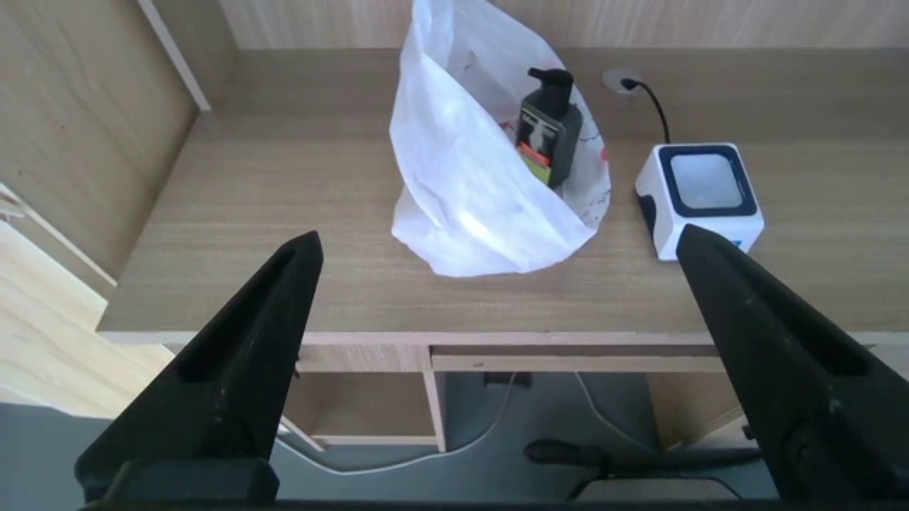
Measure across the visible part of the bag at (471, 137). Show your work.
Physical size ≈ 22.1 cm
Edges: (391, 140), (600, 134)
Size in the image = √((600 - 391)² + (140 - 134)²) = 209 px
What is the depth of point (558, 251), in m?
0.417
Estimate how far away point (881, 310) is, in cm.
44.1
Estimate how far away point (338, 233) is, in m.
0.493
